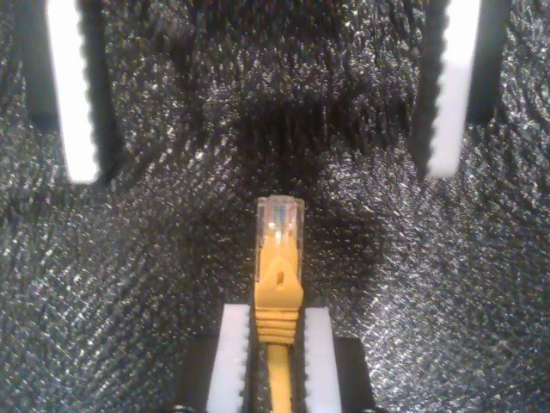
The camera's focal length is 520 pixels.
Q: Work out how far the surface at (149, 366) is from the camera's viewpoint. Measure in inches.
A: 14.1
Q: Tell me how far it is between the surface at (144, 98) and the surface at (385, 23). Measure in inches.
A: 6.7
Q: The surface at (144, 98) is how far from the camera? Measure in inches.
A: 14.3
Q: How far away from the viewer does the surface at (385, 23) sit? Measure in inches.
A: 13.9
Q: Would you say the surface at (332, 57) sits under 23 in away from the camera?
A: yes
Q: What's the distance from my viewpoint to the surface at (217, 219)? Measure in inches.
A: 14.1
